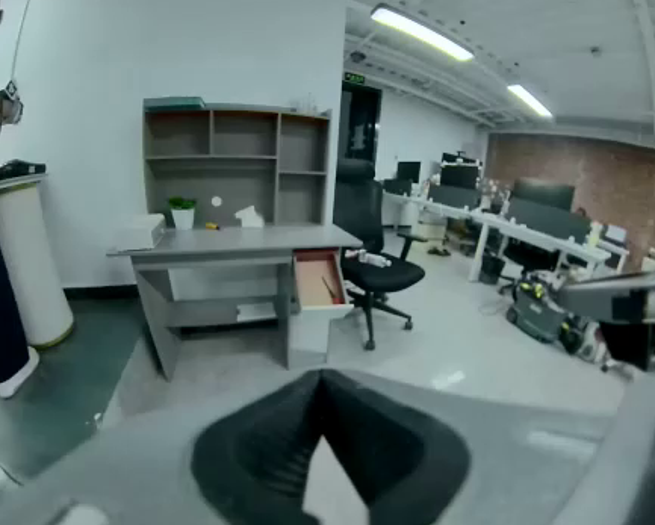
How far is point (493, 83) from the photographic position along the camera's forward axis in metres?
2.663

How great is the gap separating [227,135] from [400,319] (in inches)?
70.02

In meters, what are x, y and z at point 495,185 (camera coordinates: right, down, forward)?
(2.063, -0.928, 2.385)

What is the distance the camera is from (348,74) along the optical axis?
10.104 feet

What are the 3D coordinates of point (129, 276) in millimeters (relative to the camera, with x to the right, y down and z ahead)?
(-1173, 87, 1080)

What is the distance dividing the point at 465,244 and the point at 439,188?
155.5 centimetres

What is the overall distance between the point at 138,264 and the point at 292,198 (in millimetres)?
865

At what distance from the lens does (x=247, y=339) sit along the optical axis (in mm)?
1427

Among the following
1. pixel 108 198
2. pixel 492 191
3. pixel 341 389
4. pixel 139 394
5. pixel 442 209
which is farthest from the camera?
pixel 442 209

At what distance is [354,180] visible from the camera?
1.749 m

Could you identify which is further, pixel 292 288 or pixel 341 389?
pixel 292 288

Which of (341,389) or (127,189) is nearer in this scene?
(341,389)

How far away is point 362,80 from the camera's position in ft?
10.386

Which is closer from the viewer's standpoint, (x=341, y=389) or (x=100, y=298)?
(x=341, y=389)

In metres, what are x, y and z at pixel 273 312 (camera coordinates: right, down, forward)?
(-0.305, 0.284, 1.249)

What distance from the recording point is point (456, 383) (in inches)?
47.82

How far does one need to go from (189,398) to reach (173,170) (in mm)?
1208

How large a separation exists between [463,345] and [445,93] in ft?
15.136

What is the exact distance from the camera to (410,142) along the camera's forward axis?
4.199 meters

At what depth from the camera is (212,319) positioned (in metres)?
1.115

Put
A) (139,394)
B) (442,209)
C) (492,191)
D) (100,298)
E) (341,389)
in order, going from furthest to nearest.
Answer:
1. (442,209)
2. (492,191)
3. (100,298)
4. (139,394)
5. (341,389)

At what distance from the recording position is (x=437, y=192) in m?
3.041

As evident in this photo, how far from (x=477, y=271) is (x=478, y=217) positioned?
2.223 feet
